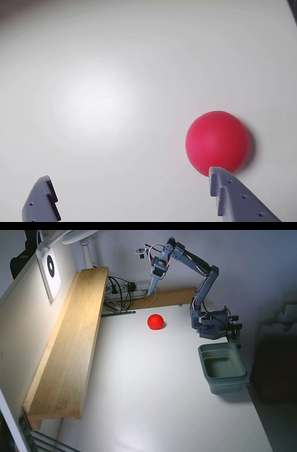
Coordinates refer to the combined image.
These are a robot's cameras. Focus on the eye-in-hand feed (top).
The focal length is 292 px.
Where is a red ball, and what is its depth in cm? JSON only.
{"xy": [216, 142], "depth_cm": 24.8}
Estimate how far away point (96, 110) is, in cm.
30.1
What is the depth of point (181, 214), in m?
0.293
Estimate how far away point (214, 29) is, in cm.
31.3
